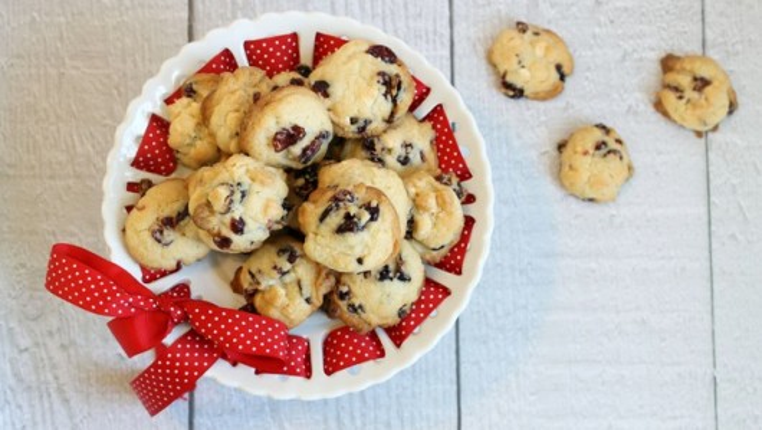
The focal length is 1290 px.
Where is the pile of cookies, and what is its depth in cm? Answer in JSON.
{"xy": [305, 187], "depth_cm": 71.0}
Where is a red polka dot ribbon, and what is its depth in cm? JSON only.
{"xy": [160, 318], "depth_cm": 70.6}
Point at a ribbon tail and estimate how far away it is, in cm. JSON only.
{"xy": [174, 371], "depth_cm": 71.9}
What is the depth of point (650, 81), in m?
0.85
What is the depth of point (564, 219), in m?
0.84
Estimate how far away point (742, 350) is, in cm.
84.5
